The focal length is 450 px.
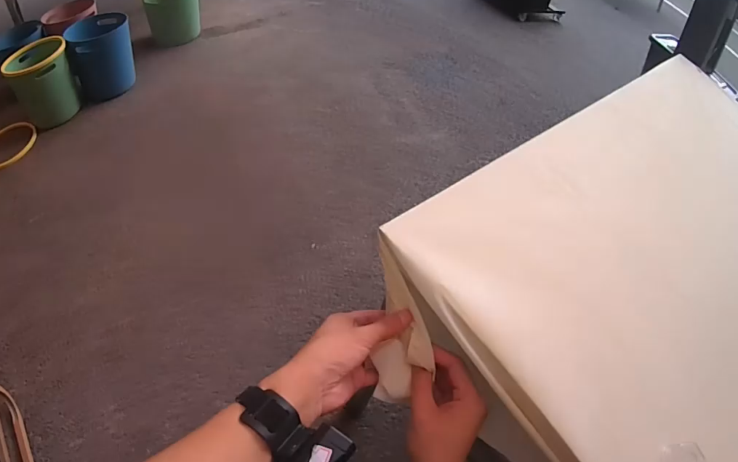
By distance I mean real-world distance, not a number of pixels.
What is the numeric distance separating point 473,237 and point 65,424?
866 mm

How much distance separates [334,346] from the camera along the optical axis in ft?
1.205

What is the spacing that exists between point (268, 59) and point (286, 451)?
1631 millimetres

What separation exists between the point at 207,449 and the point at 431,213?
292 mm

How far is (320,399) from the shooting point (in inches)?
13.79

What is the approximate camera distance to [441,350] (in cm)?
39.7

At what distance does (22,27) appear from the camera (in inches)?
52.18

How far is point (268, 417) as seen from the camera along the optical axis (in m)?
0.310

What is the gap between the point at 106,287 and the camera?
93.6cm

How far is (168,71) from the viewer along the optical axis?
5.194 feet

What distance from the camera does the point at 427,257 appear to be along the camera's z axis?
396 millimetres

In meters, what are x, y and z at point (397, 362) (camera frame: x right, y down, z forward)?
(0.030, 0.125, 0.421)

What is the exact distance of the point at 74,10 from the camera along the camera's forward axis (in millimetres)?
1407

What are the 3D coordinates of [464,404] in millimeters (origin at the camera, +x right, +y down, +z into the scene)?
(91, 152, 376)

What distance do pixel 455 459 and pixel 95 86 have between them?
5.302ft

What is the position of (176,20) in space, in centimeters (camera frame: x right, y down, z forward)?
(-76.2, -91.5, 161.8)
